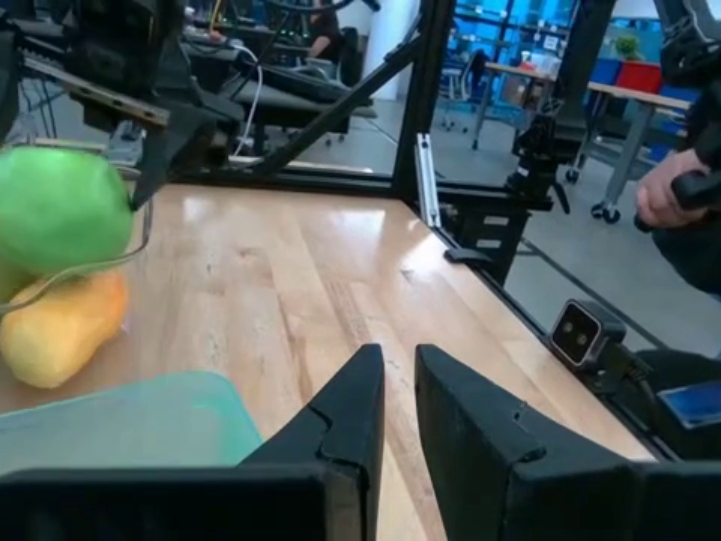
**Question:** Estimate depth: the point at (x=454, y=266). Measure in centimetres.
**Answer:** I'd say 58.0cm.

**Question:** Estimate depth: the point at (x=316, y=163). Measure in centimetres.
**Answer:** I'd say 82.4cm.

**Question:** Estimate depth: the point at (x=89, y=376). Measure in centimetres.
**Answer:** I'd say 31.2cm.

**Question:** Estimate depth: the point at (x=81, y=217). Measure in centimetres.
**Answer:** I'd say 27.2cm.

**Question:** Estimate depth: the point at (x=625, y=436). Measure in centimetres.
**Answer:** I'd say 35.3cm.

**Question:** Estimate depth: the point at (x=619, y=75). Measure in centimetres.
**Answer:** I'd say 370.9cm.

